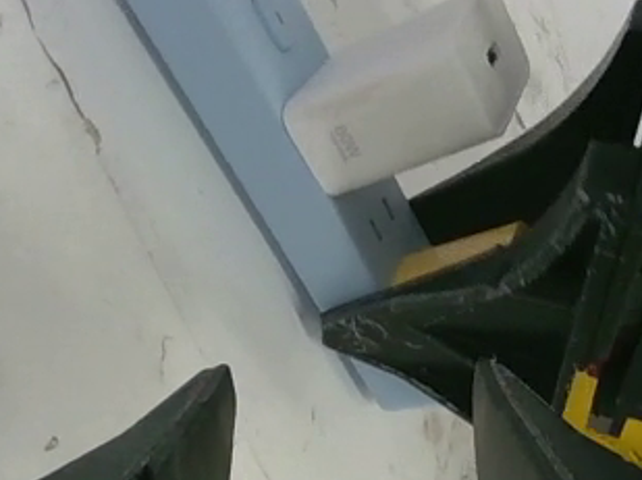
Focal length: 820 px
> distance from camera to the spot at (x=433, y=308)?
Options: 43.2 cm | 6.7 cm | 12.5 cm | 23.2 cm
23.2 cm
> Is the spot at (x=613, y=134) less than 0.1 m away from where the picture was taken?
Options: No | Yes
No
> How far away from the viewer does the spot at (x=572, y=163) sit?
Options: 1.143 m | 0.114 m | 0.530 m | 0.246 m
0.246 m
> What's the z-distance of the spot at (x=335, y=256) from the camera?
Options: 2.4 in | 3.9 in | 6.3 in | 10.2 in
10.2 in
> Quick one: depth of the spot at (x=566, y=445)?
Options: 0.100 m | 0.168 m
0.100 m
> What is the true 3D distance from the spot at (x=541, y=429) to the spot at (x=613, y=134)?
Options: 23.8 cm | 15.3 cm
15.3 cm
